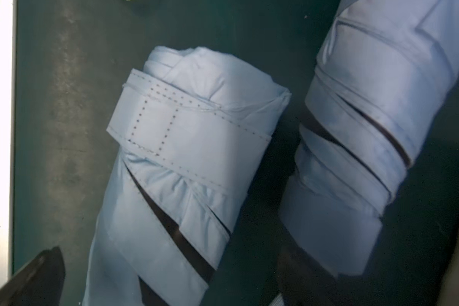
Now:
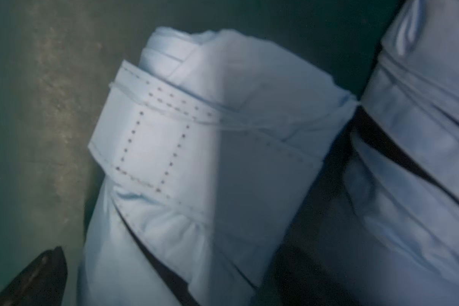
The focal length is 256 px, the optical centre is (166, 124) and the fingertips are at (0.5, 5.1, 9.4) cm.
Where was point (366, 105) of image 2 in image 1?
[306, 101]
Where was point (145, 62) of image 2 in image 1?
[147, 69]
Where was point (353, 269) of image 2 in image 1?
[297, 214]
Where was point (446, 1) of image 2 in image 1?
[344, 28]
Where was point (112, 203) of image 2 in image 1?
[124, 166]
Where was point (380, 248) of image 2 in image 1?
[311, 194]
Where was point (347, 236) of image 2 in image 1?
[294, 194]
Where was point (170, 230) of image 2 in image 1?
[165, 184]
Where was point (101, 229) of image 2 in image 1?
[116, 186]
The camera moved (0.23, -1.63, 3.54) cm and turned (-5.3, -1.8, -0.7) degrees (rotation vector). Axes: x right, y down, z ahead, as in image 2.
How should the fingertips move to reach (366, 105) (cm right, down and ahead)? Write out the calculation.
Match in image 1: (306, 101)
Lens distortion: small
Without the rotation = (306, 101) rotated by (5.3, 1.8, 0.7) degrees = (319, 78)
Disparity in x = 319 − 366 = -47 px
Pixels from centre = 319 − 166 = 153 px
Depth = (focal length × move right − pixels from centre × move ahead) ÷ disparity = (256 × 0.23 − 153 × 3.54) ÷ (-47) = (58.88 − 541.62) ÷ (-47) = -482.74 ÷ (-47) = 10.3 cm
Right of the camera = (x − centre x) × depth ÷ focal length = (366 − 166) × 10.3 ÷ 256 = 8.0 cm
Down from the camera = (y − centre y) × depth ÷ focal length = (105 − 124) × 10.3 ÷ 256 = -0.8 cm
Offset = (right, down, depth) − fingertips = (8.0, -0.8, 10.3) − (0.5, 5.1, 9.4) = (7.5, -5.9, 0.9) cm
Is that point where the fingertips would close? no
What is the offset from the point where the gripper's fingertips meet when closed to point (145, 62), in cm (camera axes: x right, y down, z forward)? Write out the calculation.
Match in image 1: (147, 69)
Lens distortion: small
Without the rotation = (147, 69) rotated by (5.3, 1.8, 0.7) degrees = (156, 44)
Disparity in y = 44 − 62 = -18 px
Pixels from centre = 44 − 124 = -80 px
Depth = (focal length × move down − pixels from centre × move ahead) ÷ disparity = (256 × (-1.63) − (-80) × 3.54) ÷ (-18) = (-417.28 − (-283.2)) ÷ (-18) = -134.08 ÷ (-18) = 7.4 cm
Right of the camera = (x − centre x) × depth ÷ focal length = (145 − 166) × 7.4 ÷ 256 = -0.6 cm
Down from the camera = (y − centre y) × depth ÷ focal length = (62 − 124) × 7.4 ÷ 256 = -1.8 cm
Offset = (right, down, depth) − fingertips = (-0.6, -1.8, 7.4) − (0.5, 5.1, 9.4) = (-1.1, -6.9, -2.0) cm
Is that point where the fingertips would close? no
